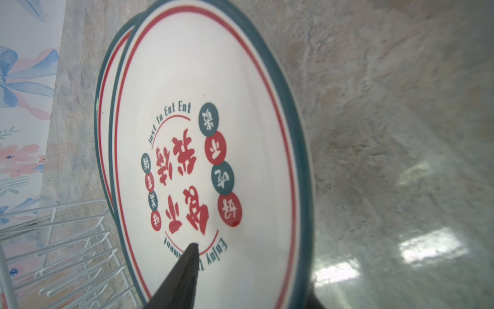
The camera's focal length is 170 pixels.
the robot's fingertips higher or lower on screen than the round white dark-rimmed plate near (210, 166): Lower.
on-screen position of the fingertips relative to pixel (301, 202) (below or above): Below.
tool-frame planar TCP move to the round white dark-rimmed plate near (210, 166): Left by 14 millimeters / up by 30 millimeters.
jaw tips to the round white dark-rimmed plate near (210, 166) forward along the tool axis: 37 millimeters.
